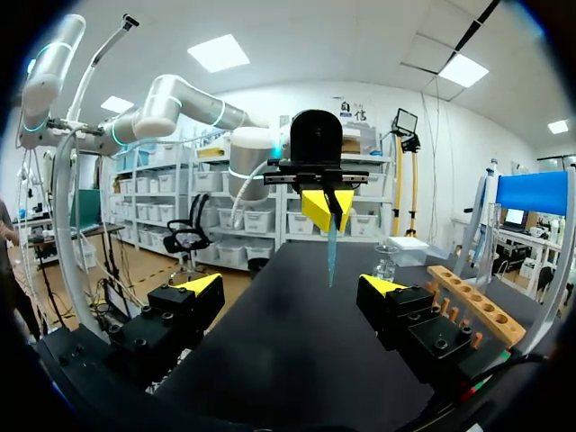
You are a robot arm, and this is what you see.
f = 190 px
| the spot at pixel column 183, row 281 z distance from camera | 1.72 m |
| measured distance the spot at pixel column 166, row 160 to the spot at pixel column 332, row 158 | 2.69 m |
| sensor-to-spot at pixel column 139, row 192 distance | 2.34 m |
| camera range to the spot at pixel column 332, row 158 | 0.24 m |
